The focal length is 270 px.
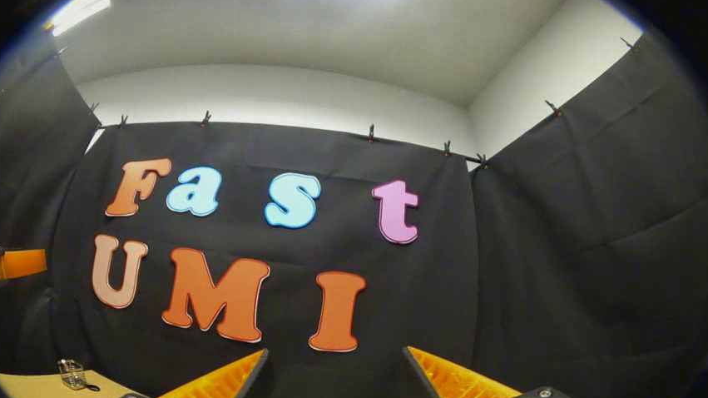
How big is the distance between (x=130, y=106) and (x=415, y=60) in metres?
2.459

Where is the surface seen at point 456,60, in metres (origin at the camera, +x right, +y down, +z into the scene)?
(0.865, -1.352, 1.851)

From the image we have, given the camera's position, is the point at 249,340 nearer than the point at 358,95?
Yes

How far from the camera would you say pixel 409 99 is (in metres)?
2.251

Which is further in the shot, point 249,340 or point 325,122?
point 325,122

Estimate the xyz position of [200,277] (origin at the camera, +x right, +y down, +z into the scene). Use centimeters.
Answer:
(-50.7, 28.0, 73.4)

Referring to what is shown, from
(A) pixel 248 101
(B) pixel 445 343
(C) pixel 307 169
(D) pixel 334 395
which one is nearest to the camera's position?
(D) pixel 334 395

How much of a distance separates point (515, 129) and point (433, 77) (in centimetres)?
95.1

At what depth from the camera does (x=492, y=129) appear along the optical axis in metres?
1.852

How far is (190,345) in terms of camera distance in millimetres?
620

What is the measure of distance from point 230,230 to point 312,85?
5.656 ft

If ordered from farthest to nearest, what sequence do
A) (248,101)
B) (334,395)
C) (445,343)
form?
(248,101), (445,343), (334,395)

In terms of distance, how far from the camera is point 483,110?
6.535ft

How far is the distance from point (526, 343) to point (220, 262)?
105.1cm

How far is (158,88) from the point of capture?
1697mm

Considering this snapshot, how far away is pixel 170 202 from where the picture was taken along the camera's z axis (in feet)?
2.775

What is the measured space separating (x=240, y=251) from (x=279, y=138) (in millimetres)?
574

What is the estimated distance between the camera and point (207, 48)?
176.6 centimetres

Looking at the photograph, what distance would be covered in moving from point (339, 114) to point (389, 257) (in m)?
1.460

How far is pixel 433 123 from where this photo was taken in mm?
2170

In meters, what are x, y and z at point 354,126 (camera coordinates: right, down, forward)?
(0.006, -0.619, 1.951)

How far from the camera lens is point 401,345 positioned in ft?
2.501

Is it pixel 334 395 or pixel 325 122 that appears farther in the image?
pixel 325 122
